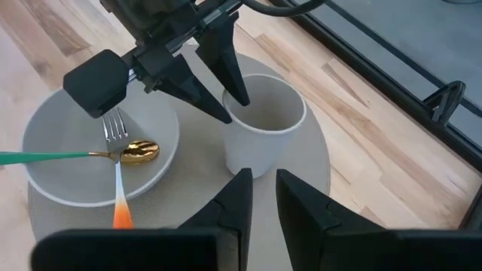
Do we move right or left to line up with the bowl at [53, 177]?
Left
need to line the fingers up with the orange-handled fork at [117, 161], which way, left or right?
Left
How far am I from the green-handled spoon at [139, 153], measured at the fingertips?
225 mm
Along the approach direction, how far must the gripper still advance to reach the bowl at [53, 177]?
117 mm
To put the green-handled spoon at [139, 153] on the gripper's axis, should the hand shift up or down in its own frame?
Down
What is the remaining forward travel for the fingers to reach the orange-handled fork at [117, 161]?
161 mm
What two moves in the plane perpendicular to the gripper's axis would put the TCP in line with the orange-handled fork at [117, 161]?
Left by 158 mm / down by 71 mm
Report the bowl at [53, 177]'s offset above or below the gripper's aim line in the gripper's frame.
Down by 67 mm
